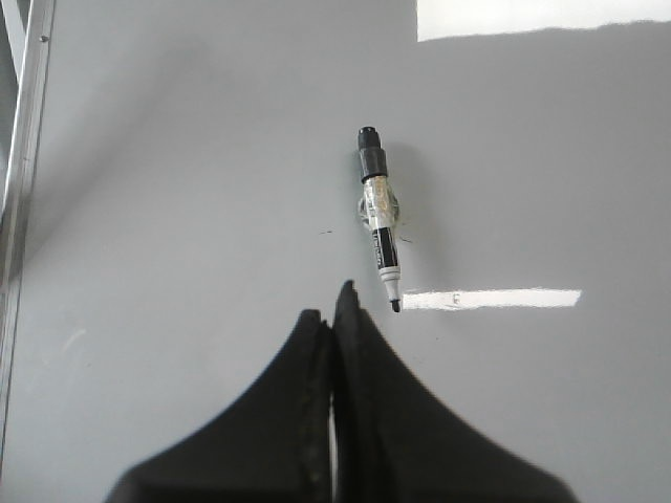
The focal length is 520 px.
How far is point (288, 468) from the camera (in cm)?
5.6
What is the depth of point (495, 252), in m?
0.379
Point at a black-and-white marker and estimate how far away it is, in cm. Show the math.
Location: (379, 218)
Edges: (362, 219), (399, 219)
Size in the image = 399 - 362 = 37 px
Physical size ≈ 2.6 cm
Depth = focal length * physical size / size in the image = 520 * 2.6 / 37 = 36.5 cm
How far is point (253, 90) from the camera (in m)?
0.412
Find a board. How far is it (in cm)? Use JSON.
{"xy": [169, 157], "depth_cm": 40.7}
